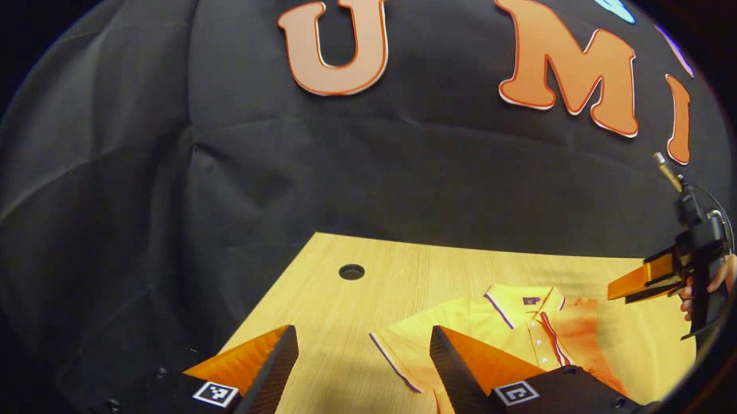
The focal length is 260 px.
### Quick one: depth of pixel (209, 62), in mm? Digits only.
467

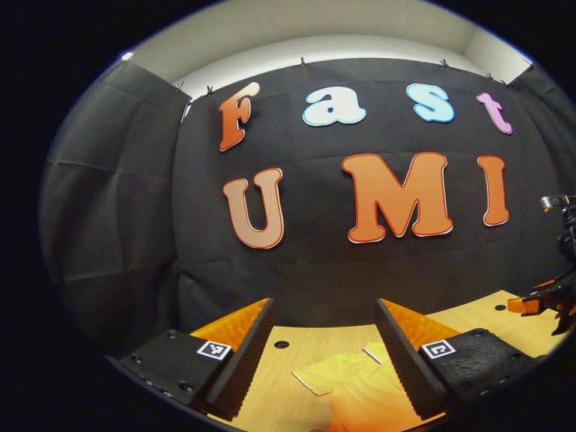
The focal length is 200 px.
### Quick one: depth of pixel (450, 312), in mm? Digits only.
437

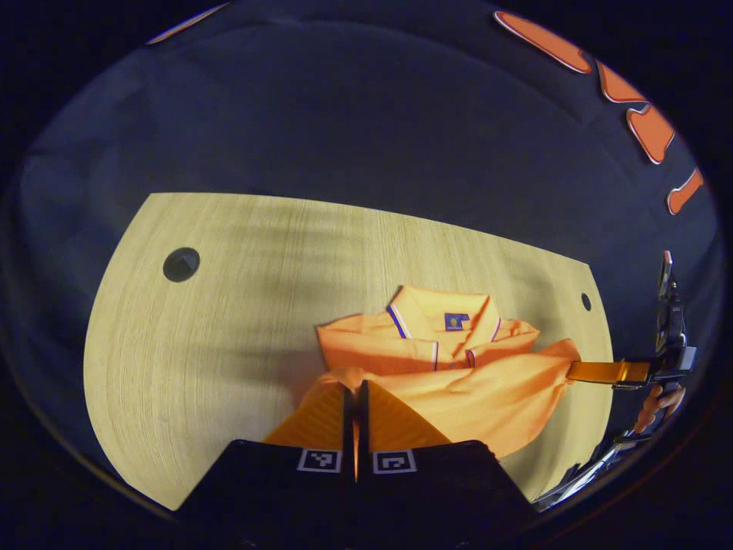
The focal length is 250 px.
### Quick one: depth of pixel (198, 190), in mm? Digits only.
345

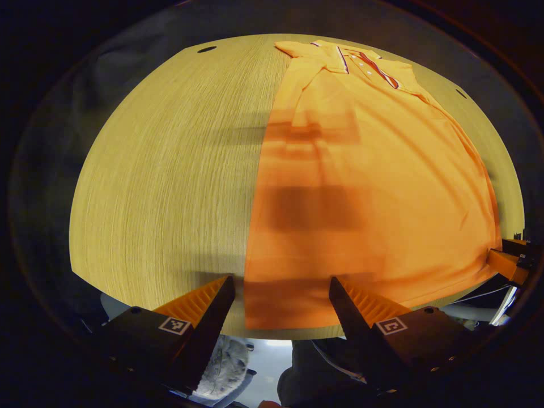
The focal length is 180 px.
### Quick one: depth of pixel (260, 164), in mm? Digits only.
170

